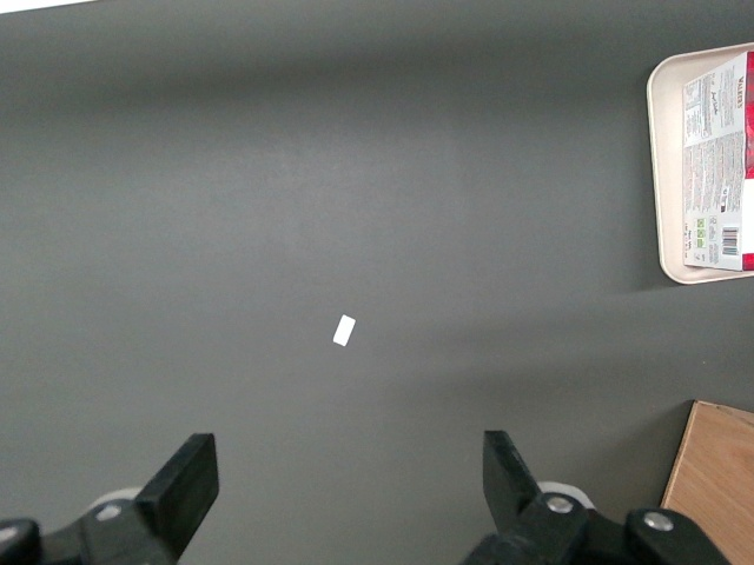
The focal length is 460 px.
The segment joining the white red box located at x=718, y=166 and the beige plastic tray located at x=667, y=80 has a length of 5.0 in.
